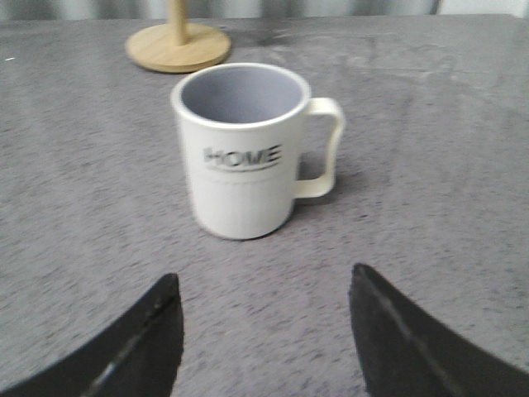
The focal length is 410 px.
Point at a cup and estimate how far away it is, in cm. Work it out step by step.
Position in the image: (241, 113)
Edge pixels: (248, 63), (280, 226)
Size in the image = sqrt((280 - 248)^2 + (226 - 63)^2) = 166 px
Physical size: about 11.6 cm
Distance = focal length * physical size / size in the image = 410 * 11.6 / 166 = 28.7 cm
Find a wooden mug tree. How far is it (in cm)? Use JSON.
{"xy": [177, 45], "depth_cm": 51.0}
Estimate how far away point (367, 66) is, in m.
0.503
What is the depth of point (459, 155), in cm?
36.4
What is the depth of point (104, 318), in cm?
24.0
